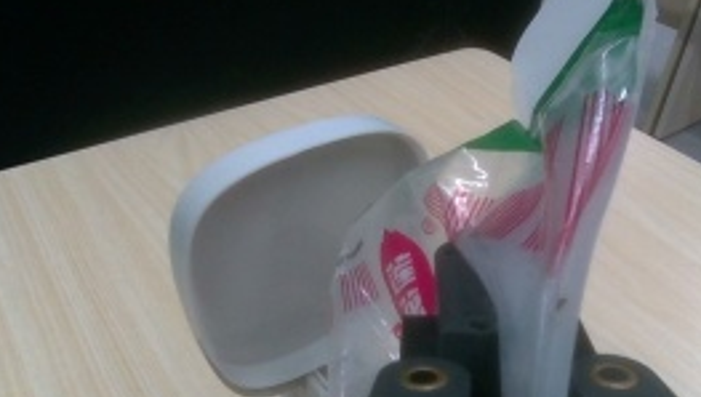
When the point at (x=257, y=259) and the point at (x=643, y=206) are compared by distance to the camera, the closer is the point at (x=257, y=259).
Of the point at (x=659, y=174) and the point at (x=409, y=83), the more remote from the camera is the point at (x=409, y=83).
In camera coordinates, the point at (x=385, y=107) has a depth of 52.0 cm.
